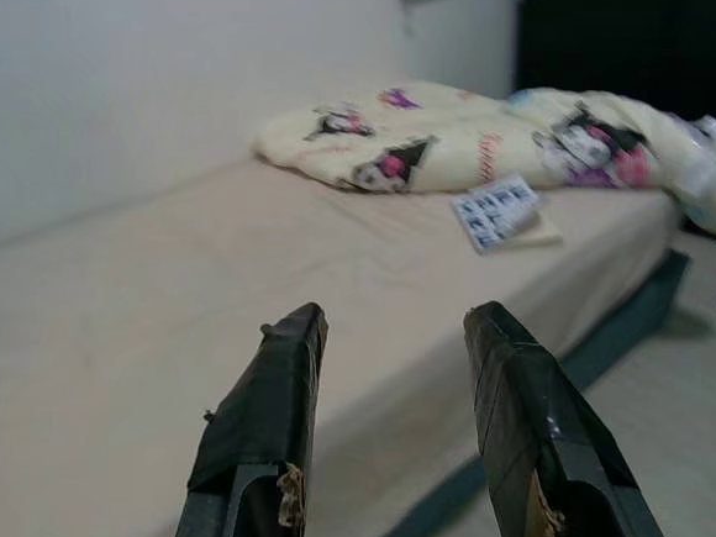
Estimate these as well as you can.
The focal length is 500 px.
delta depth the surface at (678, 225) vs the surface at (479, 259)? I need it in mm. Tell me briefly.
186 millimetres, approximately.

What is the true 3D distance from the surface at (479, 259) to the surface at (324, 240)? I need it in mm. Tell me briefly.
Just about 284 millimetres.

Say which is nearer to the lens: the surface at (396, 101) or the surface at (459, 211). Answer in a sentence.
The surface at (459, 211) is closer to the camera.

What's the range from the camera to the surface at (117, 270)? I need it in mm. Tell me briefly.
Depth: 914 millimetres.

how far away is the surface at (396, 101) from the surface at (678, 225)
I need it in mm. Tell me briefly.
785 millimetres

